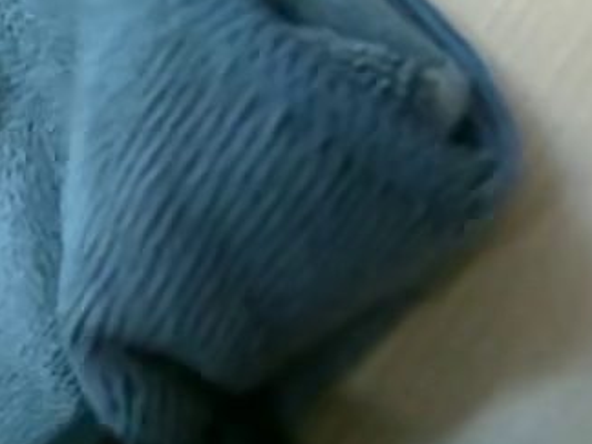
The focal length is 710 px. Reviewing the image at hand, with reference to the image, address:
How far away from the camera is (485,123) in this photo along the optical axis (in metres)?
0.105

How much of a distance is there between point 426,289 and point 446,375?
1.3 centimetres

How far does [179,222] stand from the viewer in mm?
104

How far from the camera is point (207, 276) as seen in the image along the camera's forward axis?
105 mm

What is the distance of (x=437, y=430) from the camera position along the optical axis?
104mm

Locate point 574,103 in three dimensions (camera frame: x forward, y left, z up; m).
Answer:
(0.109, -0.042, 0.018)

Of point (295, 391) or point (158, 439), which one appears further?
point (295, 391)

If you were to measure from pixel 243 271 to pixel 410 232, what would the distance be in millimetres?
26

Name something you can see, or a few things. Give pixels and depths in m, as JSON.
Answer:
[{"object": "towel", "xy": [225, 201], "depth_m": 0.104}]

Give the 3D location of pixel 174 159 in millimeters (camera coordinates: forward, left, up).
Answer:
(104, 18, 9)

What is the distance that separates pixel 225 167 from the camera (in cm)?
10.3

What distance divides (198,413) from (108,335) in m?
0.018

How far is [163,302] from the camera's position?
0.343 ft

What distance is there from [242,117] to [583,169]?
50 mm

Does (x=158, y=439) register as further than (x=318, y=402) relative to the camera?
No

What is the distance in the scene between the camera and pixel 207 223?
10.4 centimetres

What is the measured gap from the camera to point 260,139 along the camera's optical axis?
0.102 metres
